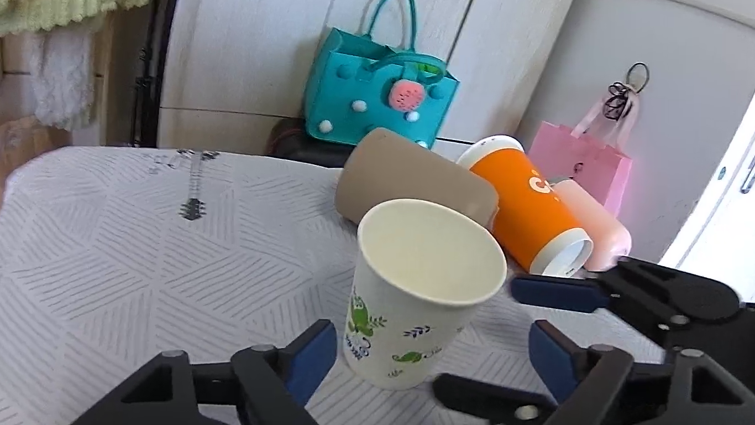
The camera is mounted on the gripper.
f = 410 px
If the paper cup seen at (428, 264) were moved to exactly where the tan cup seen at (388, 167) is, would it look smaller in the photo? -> yes
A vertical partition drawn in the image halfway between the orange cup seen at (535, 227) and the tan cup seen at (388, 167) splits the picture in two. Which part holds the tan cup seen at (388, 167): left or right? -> left
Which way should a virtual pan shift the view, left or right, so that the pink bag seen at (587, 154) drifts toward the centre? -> right
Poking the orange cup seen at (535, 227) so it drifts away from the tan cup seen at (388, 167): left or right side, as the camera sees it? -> left
